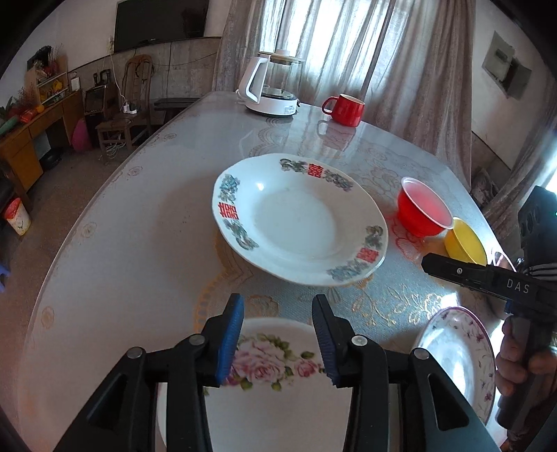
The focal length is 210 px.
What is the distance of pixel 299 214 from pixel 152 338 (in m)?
0.22

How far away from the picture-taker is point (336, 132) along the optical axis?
19.37 inches

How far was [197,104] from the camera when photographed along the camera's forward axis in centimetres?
47.7

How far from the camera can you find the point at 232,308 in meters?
0.10

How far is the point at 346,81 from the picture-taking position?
1.26 meters

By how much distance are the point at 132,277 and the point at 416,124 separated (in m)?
1.91

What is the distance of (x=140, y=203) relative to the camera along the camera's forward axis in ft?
0.77

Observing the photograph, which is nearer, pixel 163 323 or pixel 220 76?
pixel 163 323

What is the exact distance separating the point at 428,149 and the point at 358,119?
131.0 cm

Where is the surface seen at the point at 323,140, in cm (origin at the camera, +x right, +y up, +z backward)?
(10.5, 23.5, -43.8)

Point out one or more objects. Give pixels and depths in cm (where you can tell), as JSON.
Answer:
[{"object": "rose-patterned plate", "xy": [265, 382], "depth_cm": 14.5}, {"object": "purple-flowered plate", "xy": [460, 359]}, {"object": "red mug", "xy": [344, 109], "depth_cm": 51.3}, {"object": "red bowl", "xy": [423, 210]}, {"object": "round table", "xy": [103, 278], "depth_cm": 16.6}, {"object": "yellow bowl", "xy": [464, 245]}]

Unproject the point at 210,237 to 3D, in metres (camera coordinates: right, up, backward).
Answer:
(-0.073, 0.006, -0.224)

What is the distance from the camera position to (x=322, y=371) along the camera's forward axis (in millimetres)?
153

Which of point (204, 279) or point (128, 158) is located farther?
point (128, 158)

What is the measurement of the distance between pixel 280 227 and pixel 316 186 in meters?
0.09

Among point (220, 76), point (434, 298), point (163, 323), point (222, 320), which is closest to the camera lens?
point (222, 320)

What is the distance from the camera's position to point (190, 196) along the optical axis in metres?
0.26

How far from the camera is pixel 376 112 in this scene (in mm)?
1394
